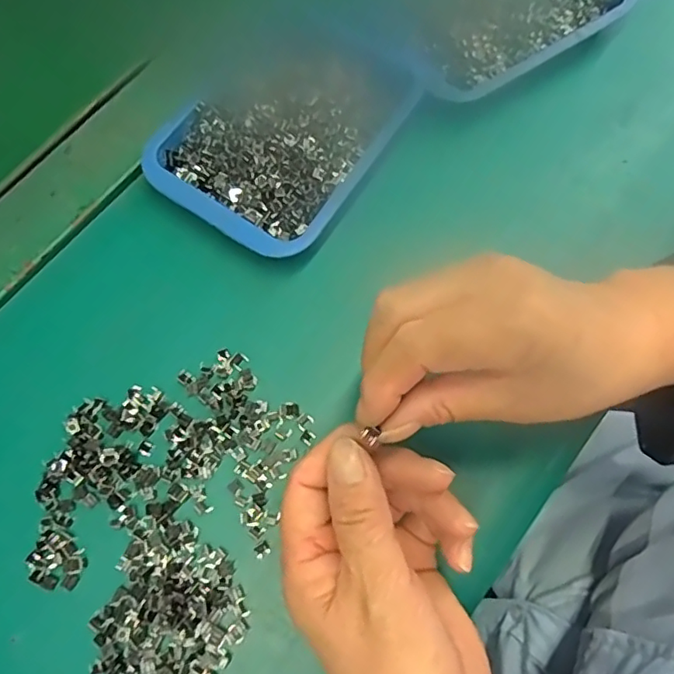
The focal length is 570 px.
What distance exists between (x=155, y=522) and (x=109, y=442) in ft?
0.162

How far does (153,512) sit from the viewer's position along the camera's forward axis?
0.964 ft

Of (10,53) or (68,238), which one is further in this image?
(10,53)

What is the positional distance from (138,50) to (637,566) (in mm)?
1038

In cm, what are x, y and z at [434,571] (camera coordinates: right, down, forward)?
(4.3, 10.4, 25.4)

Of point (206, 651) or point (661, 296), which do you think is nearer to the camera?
point (661, 296)

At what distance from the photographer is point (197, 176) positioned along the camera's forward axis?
33.4 cm

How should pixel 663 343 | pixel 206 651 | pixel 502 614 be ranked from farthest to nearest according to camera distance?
pixel 502 614 > pixel 206 651 > pixel 663 343

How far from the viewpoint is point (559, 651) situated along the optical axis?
1.122 feet

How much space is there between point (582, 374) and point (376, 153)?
0.186 meters

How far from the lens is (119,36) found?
37.55 inches

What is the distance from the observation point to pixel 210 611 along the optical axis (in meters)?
0.277

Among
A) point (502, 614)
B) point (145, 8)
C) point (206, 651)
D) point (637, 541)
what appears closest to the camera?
point (206, 651)

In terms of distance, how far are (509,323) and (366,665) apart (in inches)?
5.04

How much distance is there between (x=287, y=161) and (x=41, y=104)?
0.869 m

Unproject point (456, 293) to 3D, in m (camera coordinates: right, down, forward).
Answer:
(0.043, -0.016, 0.204)

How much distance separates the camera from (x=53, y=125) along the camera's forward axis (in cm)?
99.7

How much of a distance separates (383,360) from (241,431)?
0.412 feet

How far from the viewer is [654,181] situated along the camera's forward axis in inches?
13.50

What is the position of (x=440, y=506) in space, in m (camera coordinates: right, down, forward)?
(0.043, 0.070, 0.236)

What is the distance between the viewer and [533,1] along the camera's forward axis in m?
0.342

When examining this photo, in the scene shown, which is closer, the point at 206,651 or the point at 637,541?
the point at 206,651

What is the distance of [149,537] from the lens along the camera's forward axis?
11.41 inches
